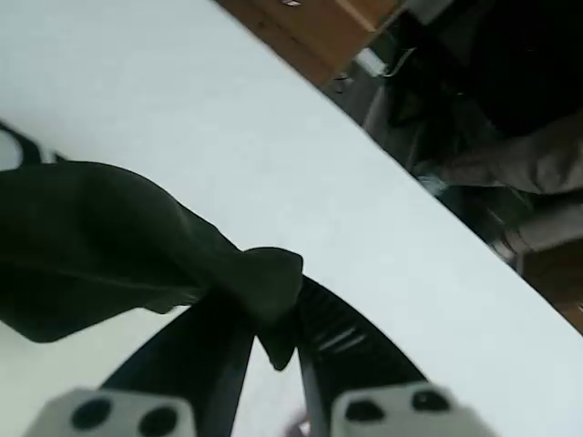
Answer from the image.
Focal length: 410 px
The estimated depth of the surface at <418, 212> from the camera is 44.5 cm.
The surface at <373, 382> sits 8.3 cm from the camera.
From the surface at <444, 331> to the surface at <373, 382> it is 36.5 cm.
